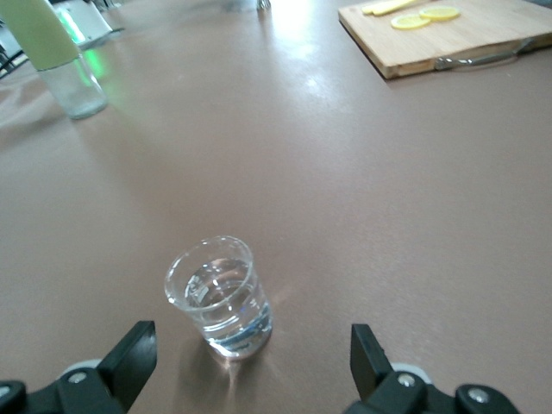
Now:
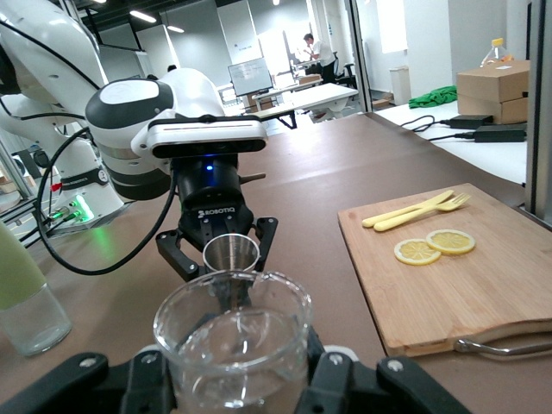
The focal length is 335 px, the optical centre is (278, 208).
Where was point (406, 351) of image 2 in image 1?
[399, 70]
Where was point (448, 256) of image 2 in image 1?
[435, 22]
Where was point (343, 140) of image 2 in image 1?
out of view
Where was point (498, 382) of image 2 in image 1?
[461, 78]
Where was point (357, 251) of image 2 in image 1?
[358, 28]
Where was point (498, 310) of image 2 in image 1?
[470, 41]
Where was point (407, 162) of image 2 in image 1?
out of view
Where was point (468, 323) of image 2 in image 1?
[447, 50]
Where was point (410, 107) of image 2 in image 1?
out of view
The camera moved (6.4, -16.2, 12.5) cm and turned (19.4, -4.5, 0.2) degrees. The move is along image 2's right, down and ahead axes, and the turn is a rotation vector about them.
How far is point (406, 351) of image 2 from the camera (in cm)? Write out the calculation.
Match in image 1: (399, 70)
Lens distortion: small
Corrected for the turn = (399, 70) rotated by (-19.4, 4.5, -0.2) degrees = (419, 188)
Shift in y = 188 - 351 = -163 px
Pixels from centre = 188 - 208 = -20 px
Depth = (focal length * move down - pixels from centre * move ahead) / shift = (335 * (-16.2) - (-20) * 12.5) / (-163) = (-5427 - (-250)) / (-163) = -5177 / (-163) = 31.8 cm
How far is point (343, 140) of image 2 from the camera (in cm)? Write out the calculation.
Match in image 1: out of view, so can't triangulate
Estimated depth: about 117.6 cm
